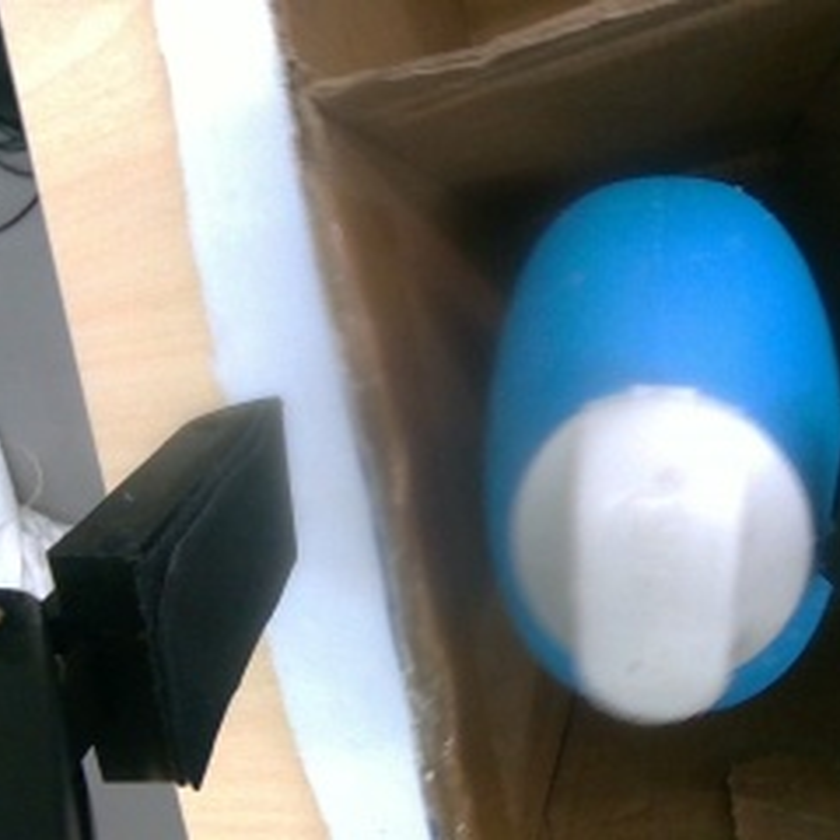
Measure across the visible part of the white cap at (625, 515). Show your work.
Physical span ≈ 3.2 cm
Opposite edges: (550, 440), (760, 650)
Apparent span = √((760 − 550)² + (650 − 440)²) = 297 px
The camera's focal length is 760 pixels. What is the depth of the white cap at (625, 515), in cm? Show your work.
Distance from the camera = focal length × physical span / apparent span = 760 × 3.2 / 297 = 8.2 cm
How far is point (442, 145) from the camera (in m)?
0.143
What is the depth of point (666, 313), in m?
0.097
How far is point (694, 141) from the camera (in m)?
0.187
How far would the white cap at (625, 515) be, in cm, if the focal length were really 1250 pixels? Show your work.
Distance from the camera = focal length × physical span / apparent span = 1250 × 3.2 / 297 = 13.5 cm
